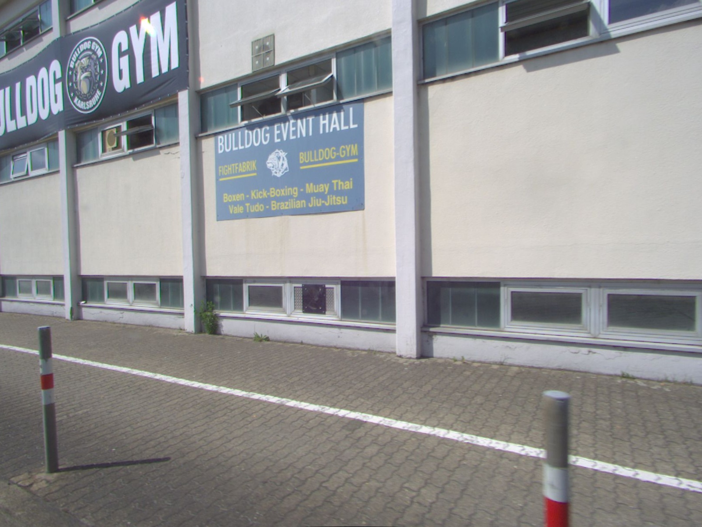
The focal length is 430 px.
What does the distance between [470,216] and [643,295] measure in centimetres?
199

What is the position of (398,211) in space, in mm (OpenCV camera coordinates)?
(628, -650, 5674)

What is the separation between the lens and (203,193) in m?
7.84

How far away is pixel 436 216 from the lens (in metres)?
5.58

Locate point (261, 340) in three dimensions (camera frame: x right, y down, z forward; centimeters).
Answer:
(-148, 122, 709)

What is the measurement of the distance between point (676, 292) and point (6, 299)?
15222 mm

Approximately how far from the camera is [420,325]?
563 cm

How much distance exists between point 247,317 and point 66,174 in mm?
6263

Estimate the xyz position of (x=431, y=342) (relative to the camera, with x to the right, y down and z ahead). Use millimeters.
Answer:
(1054, 989, 5587)

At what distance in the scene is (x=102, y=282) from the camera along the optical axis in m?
9.79

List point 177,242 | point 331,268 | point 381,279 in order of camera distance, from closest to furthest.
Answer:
point 381,279 → point 331,268 → point 177,242

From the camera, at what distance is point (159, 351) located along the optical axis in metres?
6.45

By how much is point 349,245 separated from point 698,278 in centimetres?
400

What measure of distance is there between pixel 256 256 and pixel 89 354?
282cm

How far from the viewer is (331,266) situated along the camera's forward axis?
6418 mm

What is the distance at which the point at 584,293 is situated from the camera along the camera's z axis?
15.5ft

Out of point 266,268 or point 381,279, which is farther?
point 266,268

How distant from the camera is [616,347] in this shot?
14.9ft

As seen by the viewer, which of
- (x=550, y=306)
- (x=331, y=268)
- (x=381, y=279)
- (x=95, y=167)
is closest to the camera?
(x=550, y=306)

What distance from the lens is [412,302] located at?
220 inches

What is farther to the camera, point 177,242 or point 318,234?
point 177,242

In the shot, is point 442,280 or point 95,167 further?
point 95,167

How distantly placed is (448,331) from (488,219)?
1.42 metres
